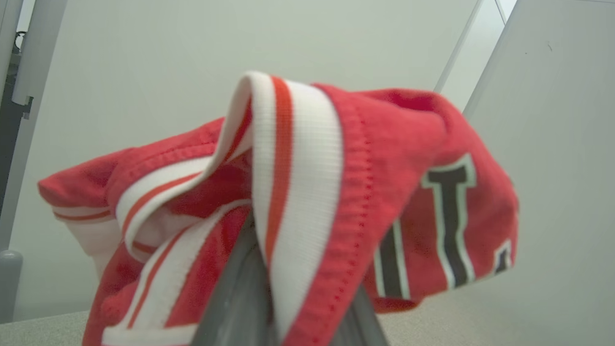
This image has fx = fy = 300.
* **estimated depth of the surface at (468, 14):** 102.6 cm
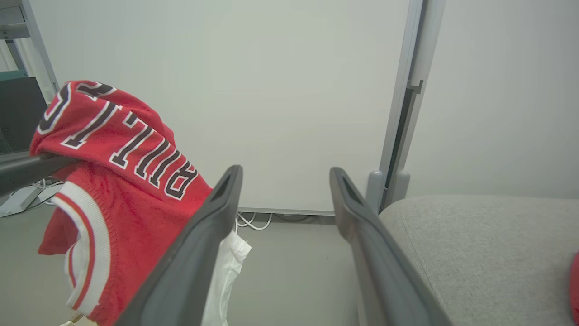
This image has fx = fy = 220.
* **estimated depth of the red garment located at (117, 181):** 16.2 cm
